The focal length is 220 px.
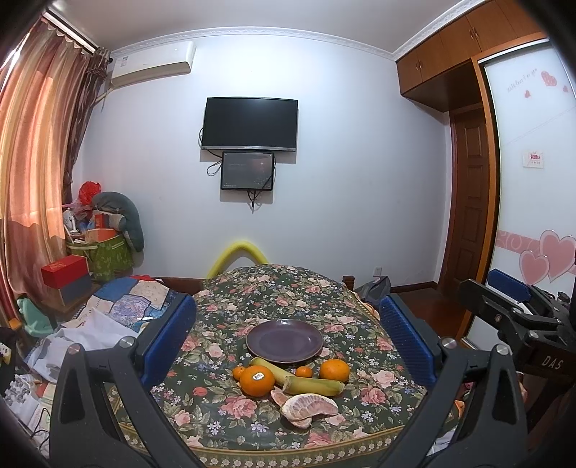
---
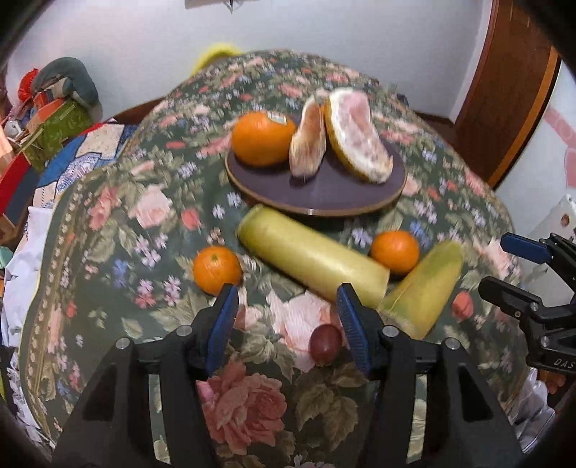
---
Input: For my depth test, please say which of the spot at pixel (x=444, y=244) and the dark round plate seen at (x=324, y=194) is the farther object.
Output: The dark round plate seen at (x=324, y=194).
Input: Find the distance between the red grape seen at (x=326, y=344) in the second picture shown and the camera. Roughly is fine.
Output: 0.1 m.
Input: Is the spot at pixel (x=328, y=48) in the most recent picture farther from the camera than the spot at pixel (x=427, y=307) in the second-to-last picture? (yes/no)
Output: No.
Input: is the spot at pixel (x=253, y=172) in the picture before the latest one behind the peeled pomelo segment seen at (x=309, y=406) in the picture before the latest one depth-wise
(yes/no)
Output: Yes.
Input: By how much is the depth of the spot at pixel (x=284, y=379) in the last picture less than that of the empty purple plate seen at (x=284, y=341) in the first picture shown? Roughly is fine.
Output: 0.4 m.
